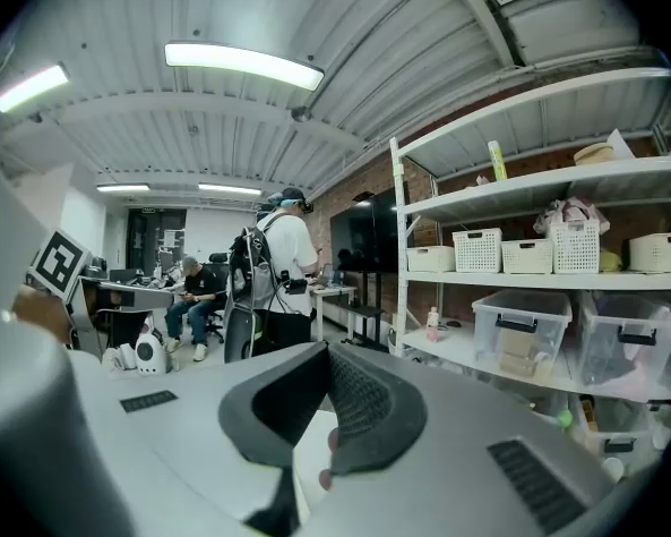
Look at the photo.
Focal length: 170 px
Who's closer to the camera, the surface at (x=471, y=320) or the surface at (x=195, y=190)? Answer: Should be the surface at (x=471, y=320).
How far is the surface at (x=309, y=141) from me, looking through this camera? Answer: It's about 2.17 metres away.
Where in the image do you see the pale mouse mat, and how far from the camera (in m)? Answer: This photo doesn't show any pale mouse mat.
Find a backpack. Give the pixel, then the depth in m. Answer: (x=273, y=276), 0.88 metres
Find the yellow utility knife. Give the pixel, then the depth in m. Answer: I can't find the yellow utility knife in this picture.
